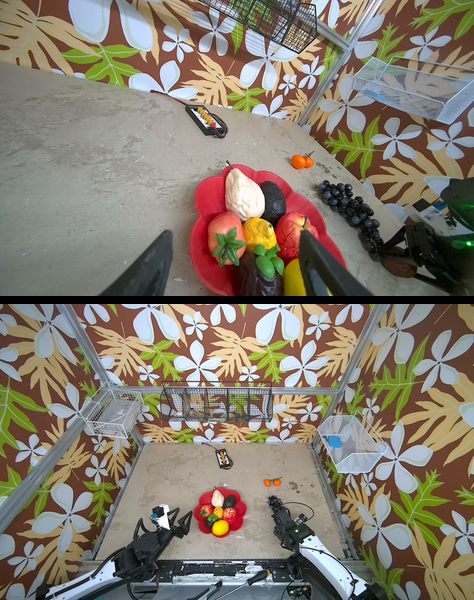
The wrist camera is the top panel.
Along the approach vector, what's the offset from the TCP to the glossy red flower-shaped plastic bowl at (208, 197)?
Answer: Around 15.3 cm to go.
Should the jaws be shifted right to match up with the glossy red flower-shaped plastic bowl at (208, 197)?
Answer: no
